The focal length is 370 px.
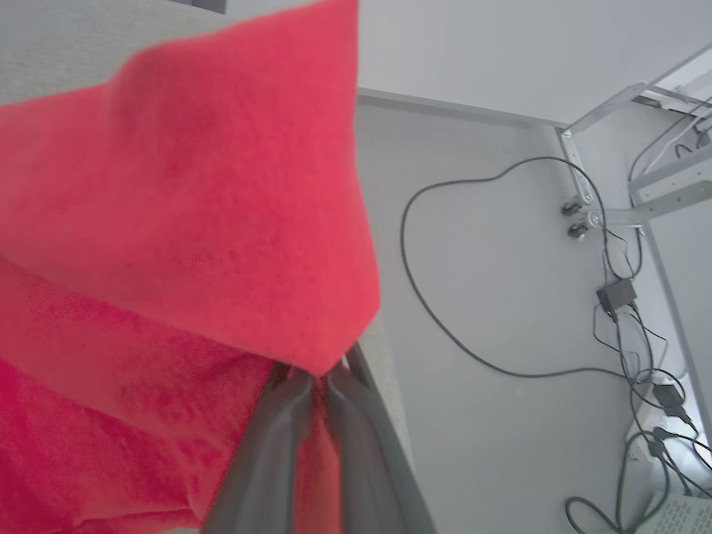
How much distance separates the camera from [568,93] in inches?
35.25

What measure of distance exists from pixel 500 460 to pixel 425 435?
17.7 cm

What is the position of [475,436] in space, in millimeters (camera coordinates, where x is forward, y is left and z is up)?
(733, -227, -328)

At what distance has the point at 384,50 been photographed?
0.67 meters

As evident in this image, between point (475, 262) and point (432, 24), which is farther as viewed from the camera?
point (475, 262)

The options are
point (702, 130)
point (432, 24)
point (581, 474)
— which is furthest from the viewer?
point (702, 130)

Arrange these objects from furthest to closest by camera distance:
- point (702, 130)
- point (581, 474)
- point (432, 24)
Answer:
1. point (702, 130)
2. point (581, 474)
3. point (432, 24)

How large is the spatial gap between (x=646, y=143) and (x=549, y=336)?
0.83 meters

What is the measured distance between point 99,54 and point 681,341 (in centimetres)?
129.1

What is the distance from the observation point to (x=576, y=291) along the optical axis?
37.43 inches

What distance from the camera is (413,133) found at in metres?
0.87

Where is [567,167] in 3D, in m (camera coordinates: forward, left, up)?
(1.068, -0.577, 0.275)

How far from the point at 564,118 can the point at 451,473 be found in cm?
89.8

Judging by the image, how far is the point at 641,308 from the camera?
3.405 feet

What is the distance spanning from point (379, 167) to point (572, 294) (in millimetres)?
566

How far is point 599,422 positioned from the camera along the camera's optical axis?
2.883 feet

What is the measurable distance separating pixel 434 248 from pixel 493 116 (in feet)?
1.47

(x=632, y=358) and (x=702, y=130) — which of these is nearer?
(x=632, y=358)

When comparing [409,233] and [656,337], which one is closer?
[409,233]

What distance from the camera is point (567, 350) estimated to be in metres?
0.89

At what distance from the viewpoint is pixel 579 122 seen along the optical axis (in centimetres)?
99.3

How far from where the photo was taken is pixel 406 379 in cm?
70.0

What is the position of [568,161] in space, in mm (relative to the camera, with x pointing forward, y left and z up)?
(1045, -568, 285)
